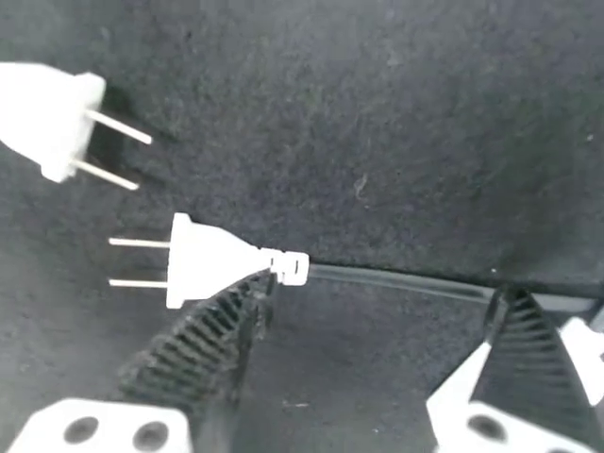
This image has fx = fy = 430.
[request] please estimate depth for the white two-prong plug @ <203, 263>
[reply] 116 mm
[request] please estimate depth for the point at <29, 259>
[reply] 116 mm
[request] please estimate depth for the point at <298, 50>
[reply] 89 mm
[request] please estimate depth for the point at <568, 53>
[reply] 89 mm
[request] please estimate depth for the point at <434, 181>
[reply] 104 mm
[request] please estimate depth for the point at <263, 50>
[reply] 89 mm
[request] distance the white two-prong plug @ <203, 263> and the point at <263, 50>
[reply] 57 mm
